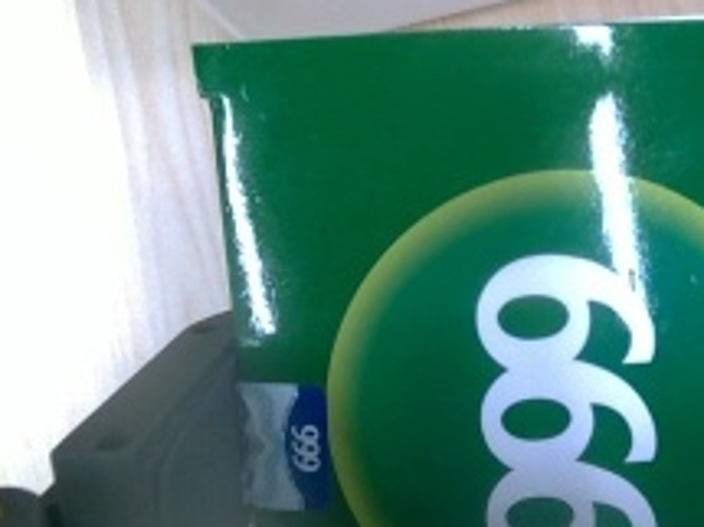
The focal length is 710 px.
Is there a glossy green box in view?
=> yes
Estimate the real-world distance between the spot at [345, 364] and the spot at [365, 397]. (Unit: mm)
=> roughly 4 millimetres
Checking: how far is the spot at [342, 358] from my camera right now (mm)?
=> roughly 82 millimetres
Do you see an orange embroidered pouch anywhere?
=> no
